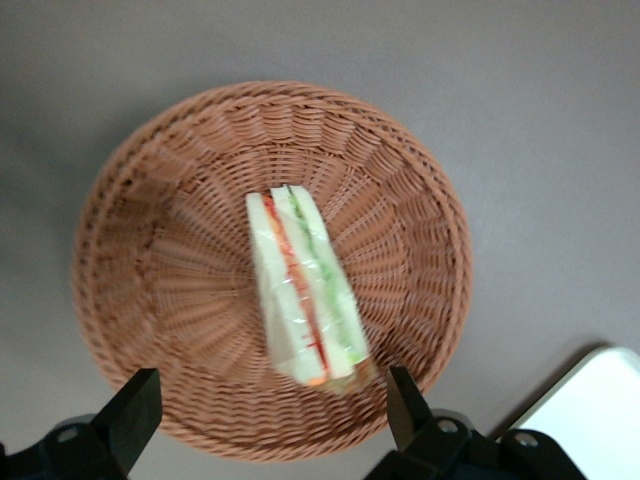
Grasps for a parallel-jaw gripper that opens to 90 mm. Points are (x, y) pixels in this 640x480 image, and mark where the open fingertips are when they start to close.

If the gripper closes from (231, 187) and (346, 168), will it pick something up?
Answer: No

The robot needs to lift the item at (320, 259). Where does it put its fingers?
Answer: [[256, 342], [380, 320]]

